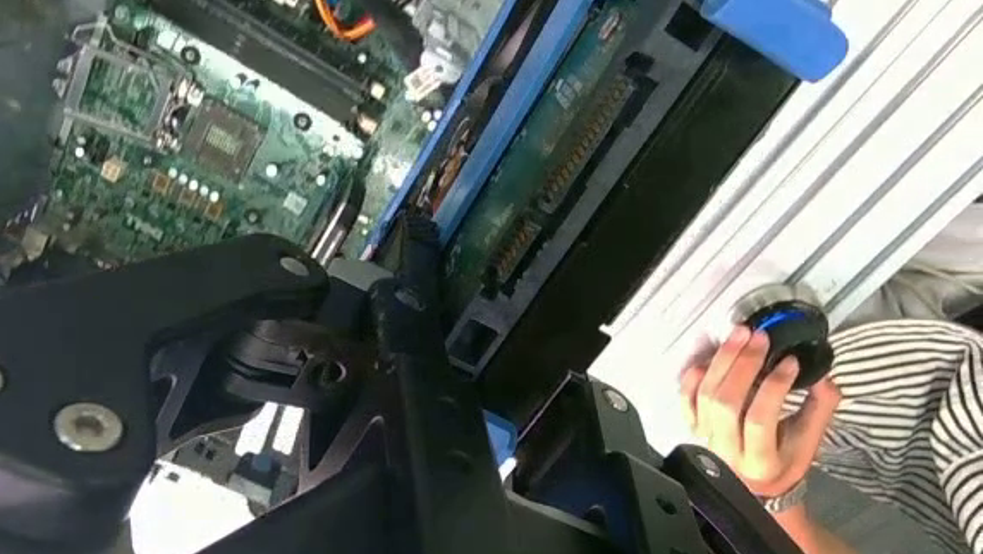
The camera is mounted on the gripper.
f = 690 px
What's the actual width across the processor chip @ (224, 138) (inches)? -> Around 1.6 in
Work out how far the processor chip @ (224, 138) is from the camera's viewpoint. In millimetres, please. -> Around 428 mm
